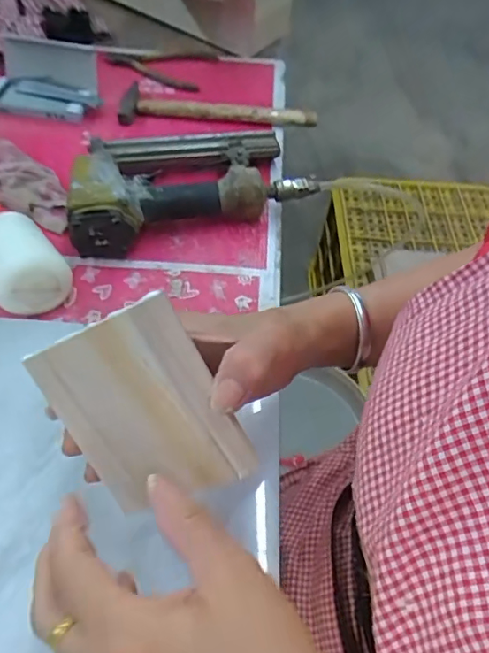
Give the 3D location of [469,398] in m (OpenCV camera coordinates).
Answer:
(0.080, 0.026, 0.183)

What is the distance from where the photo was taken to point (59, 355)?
271 millimetres

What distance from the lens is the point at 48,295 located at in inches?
17.76

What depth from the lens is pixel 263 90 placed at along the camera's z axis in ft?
2.662

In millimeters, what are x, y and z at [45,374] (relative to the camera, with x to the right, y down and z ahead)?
(-106, 26, 276)

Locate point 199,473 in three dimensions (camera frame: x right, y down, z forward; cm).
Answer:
(-2.5, 8.1, 28.3)

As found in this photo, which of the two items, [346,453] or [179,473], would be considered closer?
[179,473]

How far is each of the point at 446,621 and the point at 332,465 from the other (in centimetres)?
24.5

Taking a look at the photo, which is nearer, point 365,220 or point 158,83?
point 158,83

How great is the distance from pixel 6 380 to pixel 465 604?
35.8 centimetres

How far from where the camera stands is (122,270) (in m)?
0.509

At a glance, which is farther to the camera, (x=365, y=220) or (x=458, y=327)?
(x=365, y=220)

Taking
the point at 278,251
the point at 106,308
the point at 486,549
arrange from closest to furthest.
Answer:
the point at 486,549 < the point at 106,308 < the point at 278,251

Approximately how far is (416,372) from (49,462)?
27.5 cm

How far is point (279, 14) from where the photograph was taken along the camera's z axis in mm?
751

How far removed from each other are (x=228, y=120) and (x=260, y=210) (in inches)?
6.75

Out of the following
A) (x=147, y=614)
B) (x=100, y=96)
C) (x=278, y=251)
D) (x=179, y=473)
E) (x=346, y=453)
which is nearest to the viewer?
(x=147, y=614)

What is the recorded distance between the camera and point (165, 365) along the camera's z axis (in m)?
0.265

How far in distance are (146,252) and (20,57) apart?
1.206 feet

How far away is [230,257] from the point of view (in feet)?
1.690

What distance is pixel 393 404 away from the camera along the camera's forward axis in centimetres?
22.6

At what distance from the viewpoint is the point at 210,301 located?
0.486 metres

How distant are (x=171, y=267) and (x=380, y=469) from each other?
33.7 centimetres
